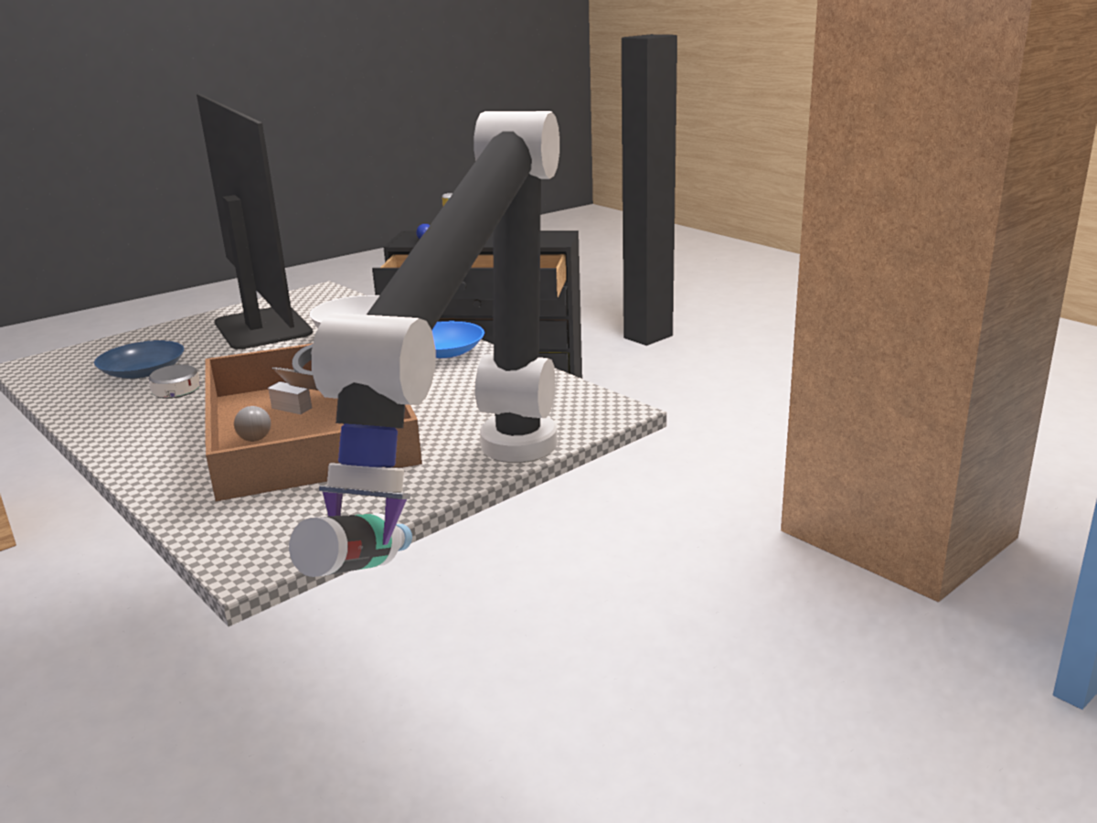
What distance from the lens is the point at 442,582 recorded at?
7.934 feet

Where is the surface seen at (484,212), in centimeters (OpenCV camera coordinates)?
(-7.9, -24.5, 119.0)

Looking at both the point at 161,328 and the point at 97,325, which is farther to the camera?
the point at 97,325

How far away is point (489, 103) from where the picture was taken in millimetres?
5567

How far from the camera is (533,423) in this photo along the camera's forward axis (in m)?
1.456

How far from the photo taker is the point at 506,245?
1374 millimetres

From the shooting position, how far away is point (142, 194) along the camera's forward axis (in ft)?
15.090

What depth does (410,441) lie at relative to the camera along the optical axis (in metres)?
1.435

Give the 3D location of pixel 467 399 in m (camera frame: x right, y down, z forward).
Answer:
(-0.140, -0.021, 1.674)

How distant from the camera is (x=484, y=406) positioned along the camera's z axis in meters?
1.438

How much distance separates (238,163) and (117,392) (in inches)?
19.42

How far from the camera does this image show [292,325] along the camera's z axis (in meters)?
1.782

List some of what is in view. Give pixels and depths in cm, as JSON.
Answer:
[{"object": "bowl", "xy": [139, 358], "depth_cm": 189.7}]

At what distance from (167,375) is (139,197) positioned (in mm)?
3268

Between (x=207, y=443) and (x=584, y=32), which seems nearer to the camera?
(x=207, y=443)

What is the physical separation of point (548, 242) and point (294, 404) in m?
1.635

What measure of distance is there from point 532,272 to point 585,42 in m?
4.884

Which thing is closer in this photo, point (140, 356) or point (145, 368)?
point (145, 368)
